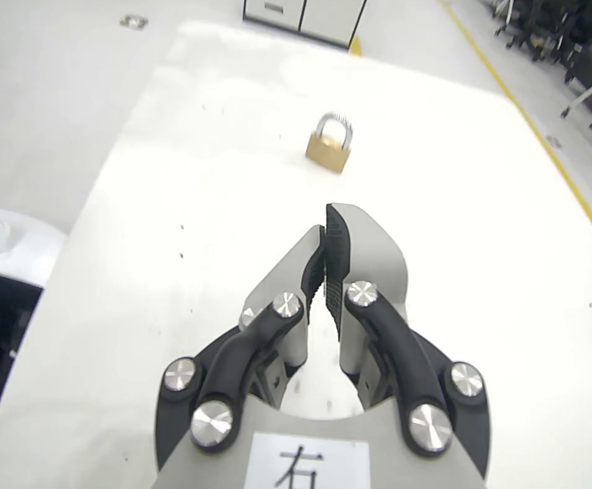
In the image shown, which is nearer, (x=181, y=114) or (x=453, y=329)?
(x=453, y=329)

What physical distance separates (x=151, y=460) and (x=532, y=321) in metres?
0.326

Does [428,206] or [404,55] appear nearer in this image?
[428,206]

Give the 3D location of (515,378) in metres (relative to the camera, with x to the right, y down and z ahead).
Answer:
(0.182, 0.112, 0.235)

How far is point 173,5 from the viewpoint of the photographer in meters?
1.821

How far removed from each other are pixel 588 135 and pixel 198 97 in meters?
3.397

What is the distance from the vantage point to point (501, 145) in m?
0.417

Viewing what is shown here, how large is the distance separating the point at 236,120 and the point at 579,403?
432mm

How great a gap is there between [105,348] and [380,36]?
2.917 meters

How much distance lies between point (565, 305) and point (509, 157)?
0.231 metres

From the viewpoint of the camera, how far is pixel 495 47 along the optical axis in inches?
112.67

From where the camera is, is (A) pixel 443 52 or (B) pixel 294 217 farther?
(A) pixel 443 52

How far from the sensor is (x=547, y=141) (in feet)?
6.613

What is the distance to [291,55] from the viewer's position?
0.439 metres

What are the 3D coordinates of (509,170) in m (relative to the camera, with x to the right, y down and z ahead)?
(0.301, -0.103, 0.388)

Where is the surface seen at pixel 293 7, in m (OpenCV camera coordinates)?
(-0.014, -1.605, 1.854)

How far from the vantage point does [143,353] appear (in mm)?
198

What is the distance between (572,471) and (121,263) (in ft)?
1.241

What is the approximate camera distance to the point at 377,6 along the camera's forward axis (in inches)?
105.40

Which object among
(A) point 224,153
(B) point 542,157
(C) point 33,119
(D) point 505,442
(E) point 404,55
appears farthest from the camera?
(E) point 404,55

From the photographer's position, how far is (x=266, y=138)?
328 mm

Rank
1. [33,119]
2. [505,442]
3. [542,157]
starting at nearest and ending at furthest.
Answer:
[505,442] → [542,157] → [33,119]

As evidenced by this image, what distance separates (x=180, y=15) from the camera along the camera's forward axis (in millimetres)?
1775
